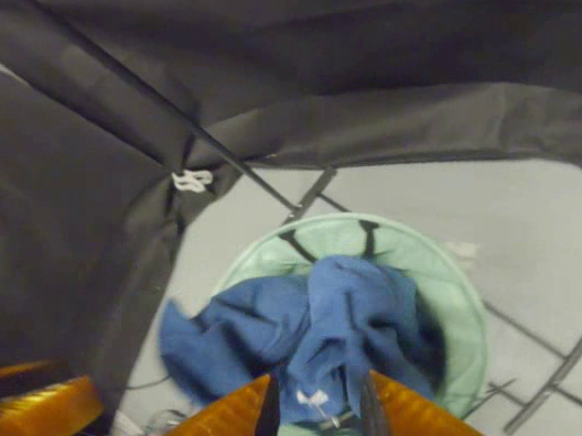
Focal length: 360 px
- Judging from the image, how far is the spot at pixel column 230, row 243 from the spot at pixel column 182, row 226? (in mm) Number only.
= 207
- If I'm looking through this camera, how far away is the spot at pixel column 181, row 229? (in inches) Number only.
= 41.2
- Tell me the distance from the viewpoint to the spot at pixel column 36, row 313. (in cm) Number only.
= 85.4
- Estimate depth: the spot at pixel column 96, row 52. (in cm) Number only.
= 38.0
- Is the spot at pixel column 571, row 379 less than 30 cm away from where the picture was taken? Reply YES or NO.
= NO
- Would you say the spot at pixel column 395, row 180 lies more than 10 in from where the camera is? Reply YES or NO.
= YES
